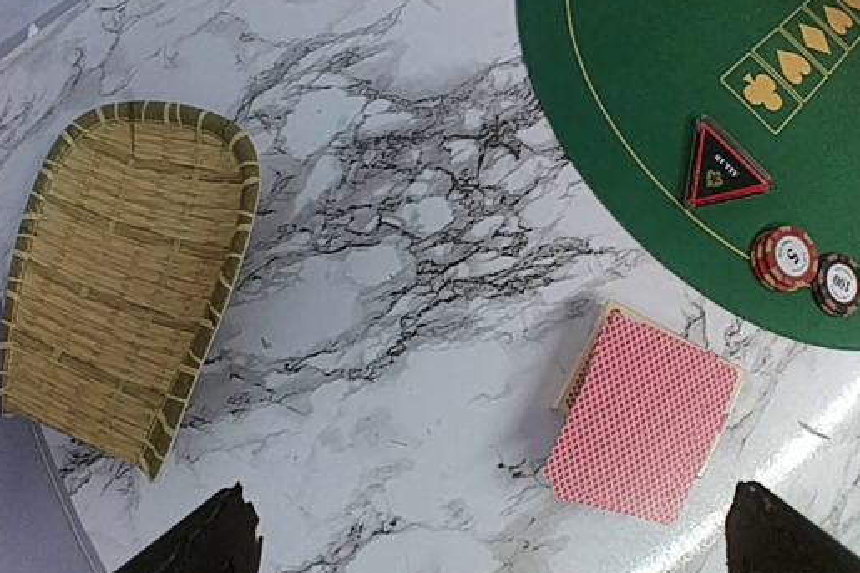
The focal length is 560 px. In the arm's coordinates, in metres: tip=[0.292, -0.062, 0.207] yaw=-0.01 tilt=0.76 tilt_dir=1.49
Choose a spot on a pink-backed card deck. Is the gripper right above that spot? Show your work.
Pink-backed card deck: pixel (645, 413)
Spot straight below the gripper: (469, 456)
Gap right in the image ≈ 0.087 m
Gap up in the image ≈ 0.019 m
Image right, in the arm's axes = (cos(yaw), sin(yaw)) = (cos(-0.01), sin(-0.01)) = (1.000, -0.010)
Image up, in the arm's axes = (-sin(yaw), cos(yaw)) = (0.010, 1.000)
Move = gap right * image right + gap up * image up = 0.087 * (1.000, -0.010) + 0.019 * (0.010, 1.000) = (0.087, 0.018) m
Target = tip + move = (0.292, -0.062) + (0.087, 0.018) = (0.379, -0.044) m
Length of the move = sqrt(0.087^2 + 0.018^2) = 0.089 m
Lined up (within 0.02 m)? 0.089 >= 0.02, so no
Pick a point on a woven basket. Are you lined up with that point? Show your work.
Woven basket: pixel (124, 273)
Spot straight below the gripper: (469, 456)
Gap right in the image ≈ -0.212 m
Gap up in the image ≈ 0.096 m
Image right, in the arm's axes = (cos(yaw), sin(yaw)) = (cos(-0.01), sin(-0.01)) = (1.000, -0.010)
Image up, in the arm's axes = (-sin(yaw), cos(yaw)) = (0.010, 1.000)
Move = gap right * image right + gap up * image up = -0.212 * (1.000, -0.010) + 0.096 * (0.010, 1.000) = (-0.211, 0.098) m
Target = tip + move = (0.292, -0.062) + (-0.211, 0.098) = (0.081, 0.036) m
Length of the move = sqrt((-0.211)^2 + 0.098^2) = 0.233 m
Lined up (within 0.02 m)? 0.233 >= 0.02, so no
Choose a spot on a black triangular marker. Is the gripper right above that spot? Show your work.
Black triangular marker: pixel (723, 164)
Spot straight below the gripper: (469, 456)
Gap right in the image ≈ 0.164 m
Gap up in the image ≈ 0.169 m
Image right, in the arm's axes = (cos(yaw), sin(yaw)) = (cos(-0.01), sin(-0.01)) = (1.000, -0.010)
Image up, in the arm's axes = (-sin(yaw), cos(yaw)) = (0.010, 1.000)
Move = gap right * image right + gap up * image up = 0.164 * (1.000, -0.010) + 0.169 * (0.010, 1.000) = (0.166, 0.167) m
Target = tip + move = (0.292, -0.062) + (0.166, 0.167) = (0.458, 0.105) m
Length of the move = sqrt(0.166^2 + 0.167^2) = 0.235 m
Lined up (within 0.02 m)? 0.235 >= 0.02, so no
